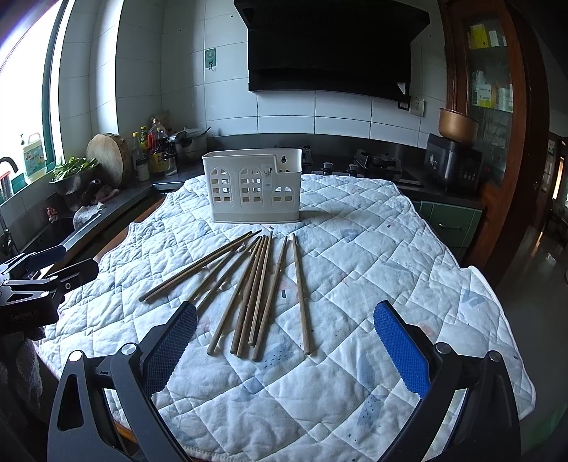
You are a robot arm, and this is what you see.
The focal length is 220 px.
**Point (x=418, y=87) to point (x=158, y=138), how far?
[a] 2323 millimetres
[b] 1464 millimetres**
b

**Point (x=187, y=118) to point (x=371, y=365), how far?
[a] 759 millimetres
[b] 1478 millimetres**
b

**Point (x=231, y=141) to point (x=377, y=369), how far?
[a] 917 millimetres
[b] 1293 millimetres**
b

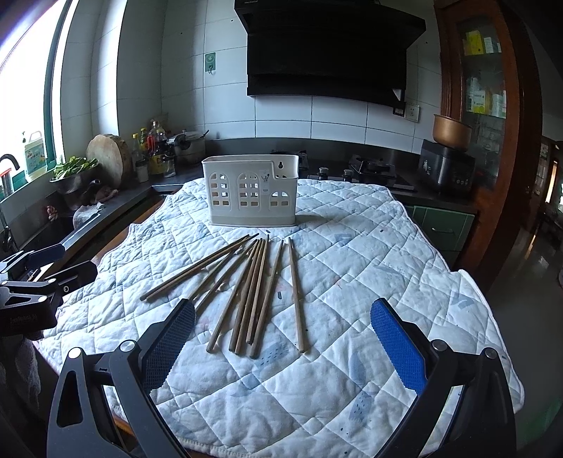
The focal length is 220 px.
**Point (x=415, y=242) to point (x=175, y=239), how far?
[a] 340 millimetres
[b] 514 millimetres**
b

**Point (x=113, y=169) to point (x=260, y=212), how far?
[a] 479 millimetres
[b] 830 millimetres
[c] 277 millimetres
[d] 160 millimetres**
b

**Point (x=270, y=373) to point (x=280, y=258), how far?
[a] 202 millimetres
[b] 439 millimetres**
a

